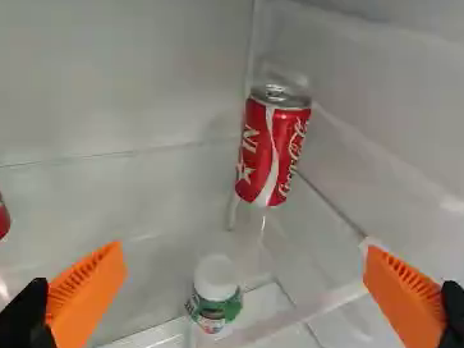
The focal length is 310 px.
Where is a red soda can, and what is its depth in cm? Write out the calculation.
Position in the image: (271, 147)
Endpoints: (242, 138), (299, 153)
Apparent span = sqrt((299 - 242)^2 + (153 - 138)^2) = 59 px
Physical span: about 5.1 cm
Depth = focal length * physical span / apparent span = 310 * 5.1 / 59 = 26.8 cm
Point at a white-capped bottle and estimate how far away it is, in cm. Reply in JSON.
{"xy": [215, 294], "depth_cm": 25.6}
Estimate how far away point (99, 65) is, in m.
0.294
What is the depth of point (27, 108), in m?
0.283
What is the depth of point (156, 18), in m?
0.296
